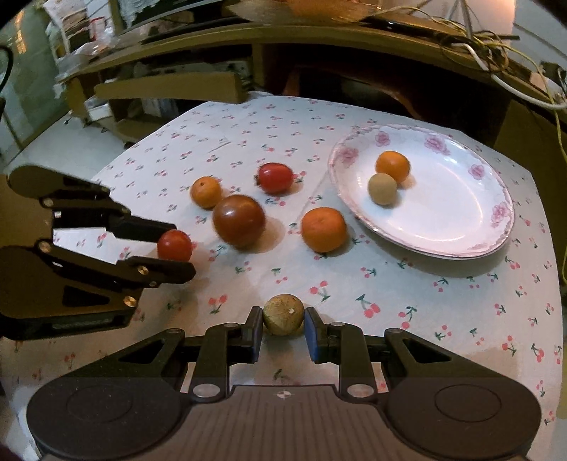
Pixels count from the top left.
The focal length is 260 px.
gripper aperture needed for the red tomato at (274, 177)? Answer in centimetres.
3.4
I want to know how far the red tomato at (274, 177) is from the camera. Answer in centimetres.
22.9
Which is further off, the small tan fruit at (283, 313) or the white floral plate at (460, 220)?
white floral plate
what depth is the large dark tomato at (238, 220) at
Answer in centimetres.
18.9
